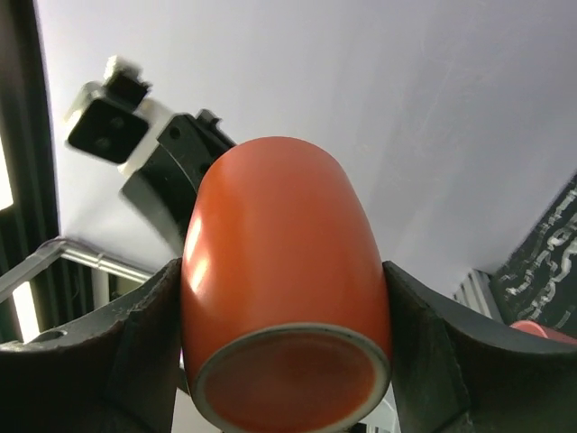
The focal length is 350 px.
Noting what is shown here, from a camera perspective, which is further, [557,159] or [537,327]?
[557,159]

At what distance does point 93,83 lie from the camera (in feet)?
0.76

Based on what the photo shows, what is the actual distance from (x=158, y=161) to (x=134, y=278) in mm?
735

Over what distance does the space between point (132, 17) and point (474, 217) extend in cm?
68.9

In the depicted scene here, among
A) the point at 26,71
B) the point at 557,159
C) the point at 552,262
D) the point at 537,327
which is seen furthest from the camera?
the point at 26,71

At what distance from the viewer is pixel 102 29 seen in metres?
0.60

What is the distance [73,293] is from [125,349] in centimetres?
356.0

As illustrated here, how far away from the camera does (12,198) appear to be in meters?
2.04

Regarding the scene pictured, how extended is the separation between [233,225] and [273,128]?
1.793 feet

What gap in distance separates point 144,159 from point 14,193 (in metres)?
2.35

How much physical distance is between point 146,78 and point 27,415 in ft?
2.23

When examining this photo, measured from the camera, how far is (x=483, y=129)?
1.842ft

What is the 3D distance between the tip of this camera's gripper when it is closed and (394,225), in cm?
57.4

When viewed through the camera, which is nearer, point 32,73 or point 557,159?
point 557,159

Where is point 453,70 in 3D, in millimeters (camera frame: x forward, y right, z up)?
(528, 243, 225)

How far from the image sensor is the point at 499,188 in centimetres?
60.5

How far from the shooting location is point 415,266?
2.382 feet

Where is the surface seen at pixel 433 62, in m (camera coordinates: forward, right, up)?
(0.528, 0.213, 0.238)

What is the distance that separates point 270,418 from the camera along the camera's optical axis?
10.9cm

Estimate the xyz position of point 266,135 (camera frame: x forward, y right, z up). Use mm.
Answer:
(642, -47, 153)

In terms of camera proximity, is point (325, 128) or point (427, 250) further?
point (427, 250)

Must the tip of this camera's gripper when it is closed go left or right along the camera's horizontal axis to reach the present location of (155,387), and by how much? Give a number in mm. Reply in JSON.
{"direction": "left", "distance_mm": 35}

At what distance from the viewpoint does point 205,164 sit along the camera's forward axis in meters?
0.21

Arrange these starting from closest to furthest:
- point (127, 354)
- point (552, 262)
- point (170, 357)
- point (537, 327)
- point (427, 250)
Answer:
1. point (127, 354)
2. point (170, 357)
3. point (537, 327)
4. point (552, 262)
5. point (427, 250)

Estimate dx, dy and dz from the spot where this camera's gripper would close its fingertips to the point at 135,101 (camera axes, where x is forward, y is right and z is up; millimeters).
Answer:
(88, -104, 100)

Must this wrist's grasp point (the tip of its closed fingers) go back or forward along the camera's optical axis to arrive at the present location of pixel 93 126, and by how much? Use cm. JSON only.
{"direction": "forward", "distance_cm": 8.1}

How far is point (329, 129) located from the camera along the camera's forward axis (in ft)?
2.01
